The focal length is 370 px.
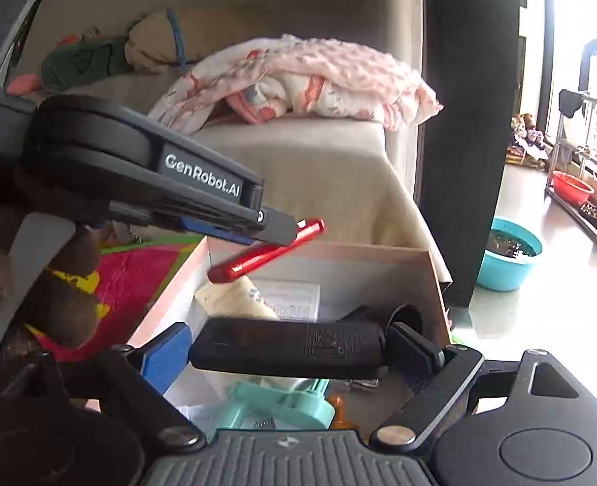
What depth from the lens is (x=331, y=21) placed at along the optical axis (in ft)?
3.197

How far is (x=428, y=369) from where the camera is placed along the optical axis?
94 mm

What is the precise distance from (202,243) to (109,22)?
1298mm

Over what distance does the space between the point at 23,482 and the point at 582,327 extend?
1527 millimetres

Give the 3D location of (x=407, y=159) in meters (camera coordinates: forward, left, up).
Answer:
(0.735, -0.230, 0.174)

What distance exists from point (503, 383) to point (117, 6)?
152.6 centimetres

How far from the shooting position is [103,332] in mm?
300

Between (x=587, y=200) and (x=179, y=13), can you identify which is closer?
(x=179, y=13)

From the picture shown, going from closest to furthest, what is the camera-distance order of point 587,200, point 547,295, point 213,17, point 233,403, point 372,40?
point 233,403
point 372,40
point 213,17
point 547,295
point 587,200

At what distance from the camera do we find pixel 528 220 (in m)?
1.800

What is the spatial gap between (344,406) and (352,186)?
0.237m

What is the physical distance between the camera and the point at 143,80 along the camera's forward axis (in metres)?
0.984

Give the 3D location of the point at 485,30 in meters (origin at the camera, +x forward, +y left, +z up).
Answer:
(0.701, -0.460, 0.515)

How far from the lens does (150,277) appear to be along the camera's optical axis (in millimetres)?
379

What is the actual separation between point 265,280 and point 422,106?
393 millimetres

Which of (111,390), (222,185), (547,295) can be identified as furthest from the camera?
(547,295)

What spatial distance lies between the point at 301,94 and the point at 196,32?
718mm

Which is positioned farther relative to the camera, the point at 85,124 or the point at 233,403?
the point at 233,403

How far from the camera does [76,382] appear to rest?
76mm

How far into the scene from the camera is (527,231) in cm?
130.3

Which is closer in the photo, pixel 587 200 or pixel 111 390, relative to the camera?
pixel 111 390

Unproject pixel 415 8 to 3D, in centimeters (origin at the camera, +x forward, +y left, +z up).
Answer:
(58.9, -23.5, 45.8)

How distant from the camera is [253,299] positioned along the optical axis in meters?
0.273
